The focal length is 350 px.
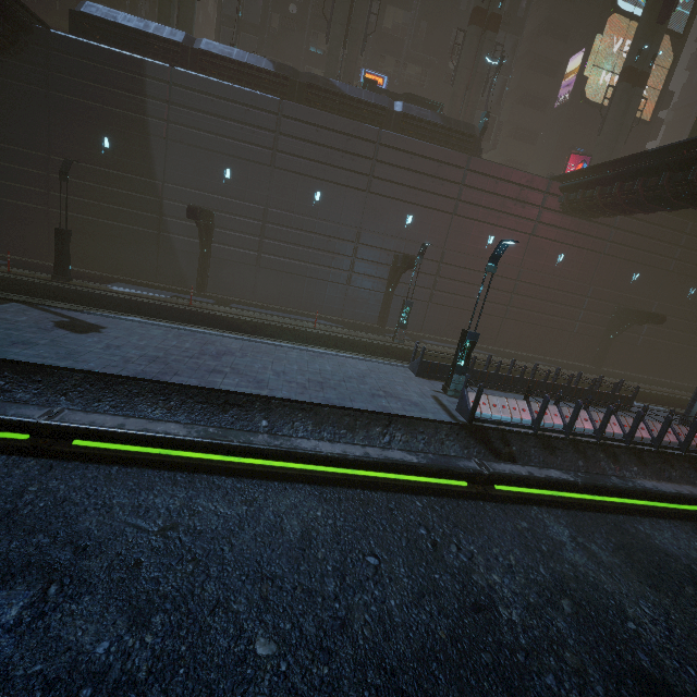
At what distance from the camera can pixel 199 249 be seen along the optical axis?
2170 cm

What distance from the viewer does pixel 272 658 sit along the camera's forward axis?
452 centimetres

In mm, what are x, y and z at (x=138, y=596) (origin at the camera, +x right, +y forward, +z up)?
(-2949, 4902, -3485)

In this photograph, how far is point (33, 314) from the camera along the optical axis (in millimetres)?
11750

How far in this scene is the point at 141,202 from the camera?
20.6m

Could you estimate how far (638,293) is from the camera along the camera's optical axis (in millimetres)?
26953

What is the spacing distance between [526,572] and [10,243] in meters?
29.0

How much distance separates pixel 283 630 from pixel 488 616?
3376 millimetres

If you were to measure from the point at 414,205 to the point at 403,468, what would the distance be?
1925 cm

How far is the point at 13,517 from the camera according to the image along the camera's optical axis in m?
5.64

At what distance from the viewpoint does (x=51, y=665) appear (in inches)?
157

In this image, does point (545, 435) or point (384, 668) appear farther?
point (545, 435)

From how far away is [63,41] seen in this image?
59.4 ft

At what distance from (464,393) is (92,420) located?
32.6ft

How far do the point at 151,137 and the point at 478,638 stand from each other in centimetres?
2571

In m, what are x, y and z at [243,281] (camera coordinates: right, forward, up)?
(-6.87, 22.78, 4.38)

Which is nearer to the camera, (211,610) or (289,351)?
(211,610)

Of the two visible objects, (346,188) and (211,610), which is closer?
(211,610)

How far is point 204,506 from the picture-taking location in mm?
6715

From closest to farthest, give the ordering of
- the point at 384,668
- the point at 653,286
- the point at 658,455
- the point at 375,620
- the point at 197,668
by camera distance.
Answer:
the point at 197,668 < the point at 384,668 < the point at 375,620 < the point at 658,455 < the point at 653,286

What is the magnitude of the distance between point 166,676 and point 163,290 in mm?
19720

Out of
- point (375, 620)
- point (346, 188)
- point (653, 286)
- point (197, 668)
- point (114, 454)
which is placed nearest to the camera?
point (197, 668)

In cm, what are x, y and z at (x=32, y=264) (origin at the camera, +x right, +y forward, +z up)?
(-1763, 1942, 470)
